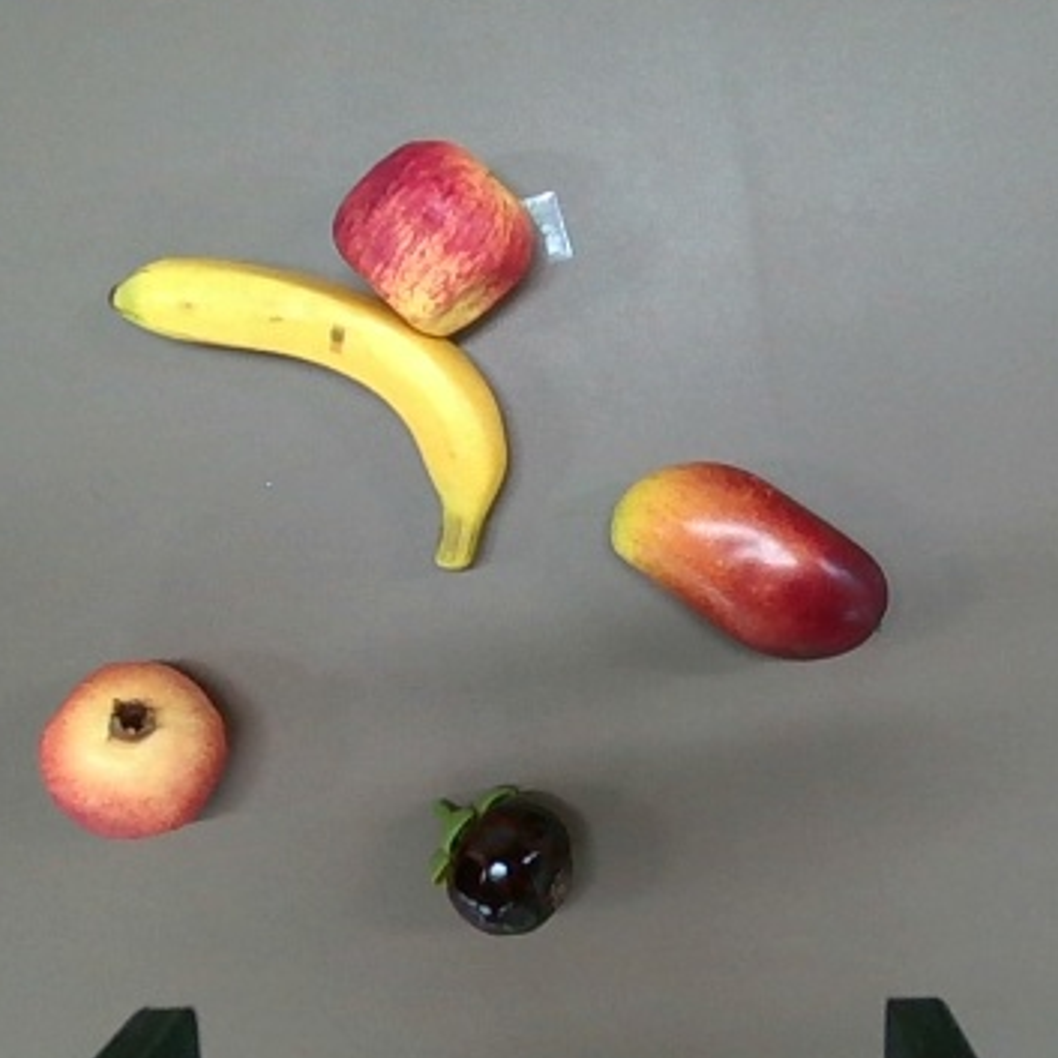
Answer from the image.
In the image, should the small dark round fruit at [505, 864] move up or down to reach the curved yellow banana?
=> Up
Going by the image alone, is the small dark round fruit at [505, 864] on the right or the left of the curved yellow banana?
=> Right
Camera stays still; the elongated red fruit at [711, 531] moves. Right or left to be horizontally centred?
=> Left
